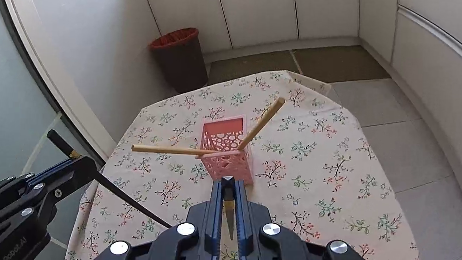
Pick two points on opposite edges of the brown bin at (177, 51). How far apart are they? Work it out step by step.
Actual size ≈ 22.4 cm
Edge pixels: (160, 68), (202, 54)
Size in pixels = √((202 - 160)² + (68 - 54)²) = 44 px
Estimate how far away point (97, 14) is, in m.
0.622
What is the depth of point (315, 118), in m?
0.450
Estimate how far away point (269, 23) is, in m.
1.097
